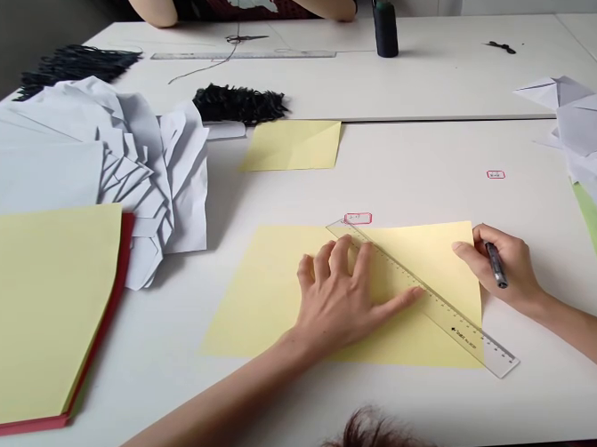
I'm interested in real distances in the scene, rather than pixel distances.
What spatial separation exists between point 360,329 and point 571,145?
0.502 meters

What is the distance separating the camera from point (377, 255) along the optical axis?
346mm

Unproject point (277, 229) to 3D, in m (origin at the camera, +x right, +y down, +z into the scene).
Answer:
(-0.024, 0.012, 0.426)

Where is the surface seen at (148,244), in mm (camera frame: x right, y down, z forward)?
(-172, 38, 456)

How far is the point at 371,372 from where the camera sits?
10.35 inches

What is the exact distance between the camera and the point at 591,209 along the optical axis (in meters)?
0.275

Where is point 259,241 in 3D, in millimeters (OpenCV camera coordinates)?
(-46, 32, 424)

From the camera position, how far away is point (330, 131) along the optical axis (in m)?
0.526

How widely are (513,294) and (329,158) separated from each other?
387 millimetres

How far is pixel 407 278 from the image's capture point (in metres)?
0.314

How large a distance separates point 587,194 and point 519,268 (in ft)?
0.786

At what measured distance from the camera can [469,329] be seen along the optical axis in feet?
0.819

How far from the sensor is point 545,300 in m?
0.199

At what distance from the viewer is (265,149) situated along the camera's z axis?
53.9cm

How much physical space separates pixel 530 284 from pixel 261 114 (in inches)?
22.13

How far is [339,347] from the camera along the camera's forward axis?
0.881ft

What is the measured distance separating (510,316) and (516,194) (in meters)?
0.236
